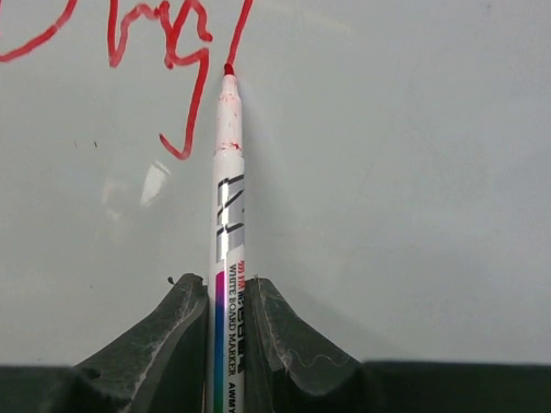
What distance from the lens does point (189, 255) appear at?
0.606ft

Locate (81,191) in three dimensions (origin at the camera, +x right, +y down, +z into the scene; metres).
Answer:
(-0.077, -0.006, 0.182)

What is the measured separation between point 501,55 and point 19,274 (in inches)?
8.04

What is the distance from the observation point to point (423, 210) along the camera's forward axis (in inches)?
6.38

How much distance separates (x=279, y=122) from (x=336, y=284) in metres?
0.063

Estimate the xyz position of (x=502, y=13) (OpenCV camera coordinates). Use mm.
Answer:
(62, -53, 138)

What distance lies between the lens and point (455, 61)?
144 millimetres

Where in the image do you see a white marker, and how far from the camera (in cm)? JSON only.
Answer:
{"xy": [226, 200], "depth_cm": 13.1}

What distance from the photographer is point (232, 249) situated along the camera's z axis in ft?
0.414

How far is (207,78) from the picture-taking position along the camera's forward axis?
0.517 feet

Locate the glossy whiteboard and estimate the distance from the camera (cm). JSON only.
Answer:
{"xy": [454, 185], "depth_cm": 15.7}

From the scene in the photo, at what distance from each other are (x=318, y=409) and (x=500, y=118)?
131mm

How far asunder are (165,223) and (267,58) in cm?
7.2

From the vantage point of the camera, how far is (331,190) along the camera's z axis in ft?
0.542

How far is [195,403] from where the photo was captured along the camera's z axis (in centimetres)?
9.0

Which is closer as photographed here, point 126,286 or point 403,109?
point 403,109

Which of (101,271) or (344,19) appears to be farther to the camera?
(101,271)

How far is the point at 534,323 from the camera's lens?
17.0 centimetres

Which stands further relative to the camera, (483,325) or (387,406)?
(483,325)
